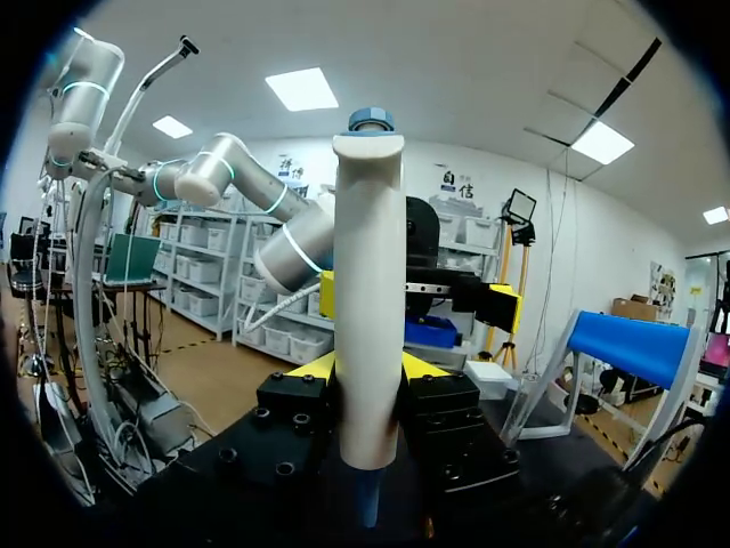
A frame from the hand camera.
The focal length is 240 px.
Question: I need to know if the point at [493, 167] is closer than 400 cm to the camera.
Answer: yes

